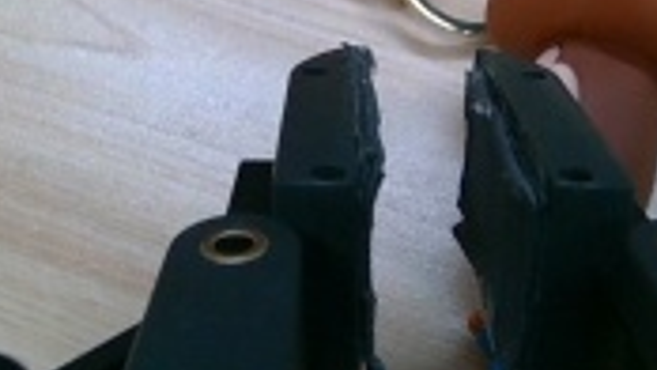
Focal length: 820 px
Q1. depth from camera for the spot at [609, 24]
(in m)
A1. 0.116 m

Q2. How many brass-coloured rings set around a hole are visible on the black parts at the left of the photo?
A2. Only one

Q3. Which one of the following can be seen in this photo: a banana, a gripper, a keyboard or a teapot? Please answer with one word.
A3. Gripper

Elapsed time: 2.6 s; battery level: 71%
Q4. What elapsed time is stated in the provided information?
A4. 2.6 s

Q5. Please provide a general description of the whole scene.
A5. Two dark gripper jaws with rough inner edges extend into view above a pale surface with a wood-like grain. A brownish-orange object is partly visible at the upper right, and part of a shiny curved metallic item appears at the top edge. The image is somewhat blurry.

